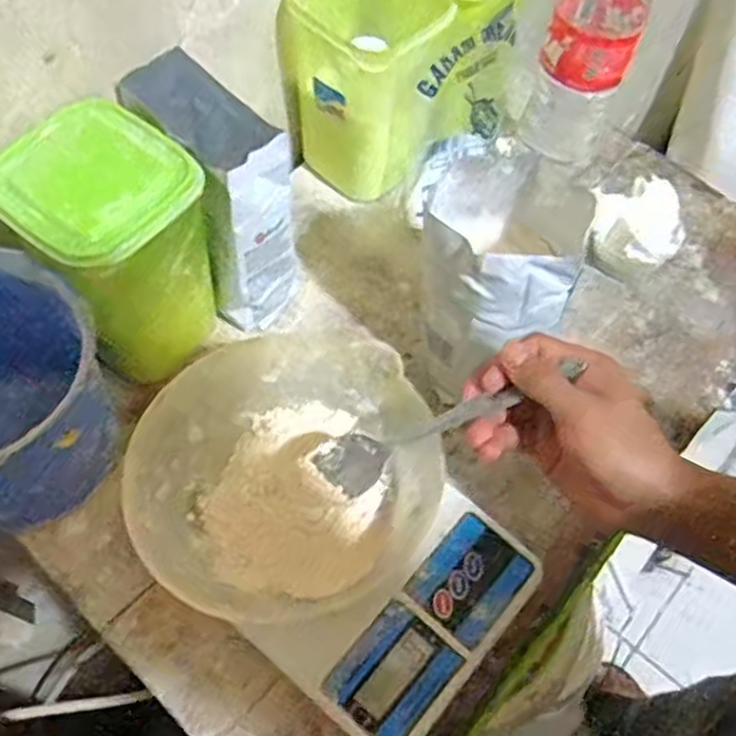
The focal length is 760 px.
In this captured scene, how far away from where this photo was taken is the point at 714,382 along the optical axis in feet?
1.84

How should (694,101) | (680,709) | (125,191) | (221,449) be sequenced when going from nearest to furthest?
(125,191)
(221,449)
(680,709)
(694,101)

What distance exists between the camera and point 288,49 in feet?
1.86

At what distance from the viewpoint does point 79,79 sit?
17.97 inches

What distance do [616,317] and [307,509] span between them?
0.30m

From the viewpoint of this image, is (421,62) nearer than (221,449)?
No

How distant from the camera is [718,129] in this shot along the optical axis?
126.8 cm

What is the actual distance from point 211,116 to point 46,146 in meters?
0.11

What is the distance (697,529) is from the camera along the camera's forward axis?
399 mm

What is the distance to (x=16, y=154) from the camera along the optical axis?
1.430 ft

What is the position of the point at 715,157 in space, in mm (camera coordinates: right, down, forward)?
(592, -357, 1307)

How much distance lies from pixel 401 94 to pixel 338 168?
0.09 meters

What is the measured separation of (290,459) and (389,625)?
11.4 cm

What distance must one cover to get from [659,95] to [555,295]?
3.232 ft

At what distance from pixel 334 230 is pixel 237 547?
0.29 meters

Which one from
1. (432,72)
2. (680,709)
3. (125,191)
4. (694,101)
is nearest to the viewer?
(125,191)

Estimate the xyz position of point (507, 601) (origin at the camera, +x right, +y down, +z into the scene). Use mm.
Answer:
(85, 142, 457)

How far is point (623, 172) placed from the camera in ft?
2.21

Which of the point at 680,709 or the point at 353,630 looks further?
the point at 680,709

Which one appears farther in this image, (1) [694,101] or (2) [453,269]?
(1) [694,101]

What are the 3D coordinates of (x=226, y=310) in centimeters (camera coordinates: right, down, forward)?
(-10.3, -4.1, 56.4)

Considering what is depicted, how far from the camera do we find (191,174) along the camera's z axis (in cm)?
44.0

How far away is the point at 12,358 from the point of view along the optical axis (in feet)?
1.68
